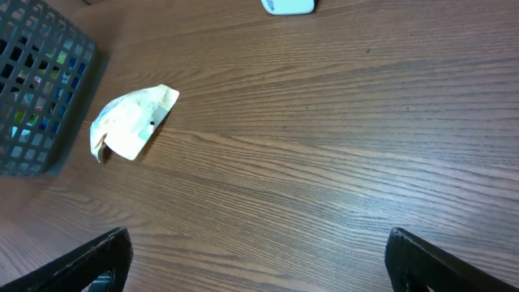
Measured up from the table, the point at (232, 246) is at 0 millimeters.
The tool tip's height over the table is 236 millimeters.
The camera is 326 millimeters above the table.
